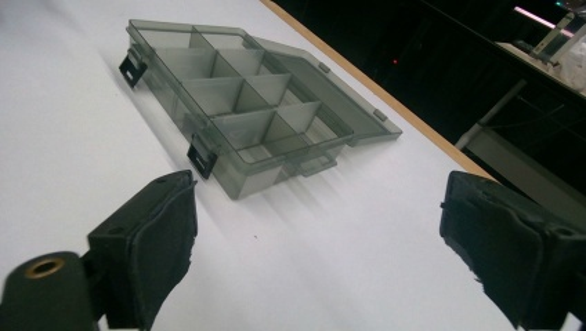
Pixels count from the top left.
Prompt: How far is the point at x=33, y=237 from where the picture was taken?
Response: around 15.8 cm

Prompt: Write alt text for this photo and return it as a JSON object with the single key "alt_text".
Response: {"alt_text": "An open, empty translucent grey compartment box on a white tabletop, seen between two dark gripper fingers."}

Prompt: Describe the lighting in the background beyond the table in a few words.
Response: Very dark and dim

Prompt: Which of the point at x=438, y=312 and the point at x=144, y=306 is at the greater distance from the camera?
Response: the point at x=438, y=312

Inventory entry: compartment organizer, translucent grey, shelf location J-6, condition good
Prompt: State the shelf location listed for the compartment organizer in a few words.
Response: Shelf location J-6

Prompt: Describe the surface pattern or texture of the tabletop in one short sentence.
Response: The tabletop is plain white and looks smooth, with no obvious pattern.

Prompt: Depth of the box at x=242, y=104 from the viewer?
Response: around 28.5 cm

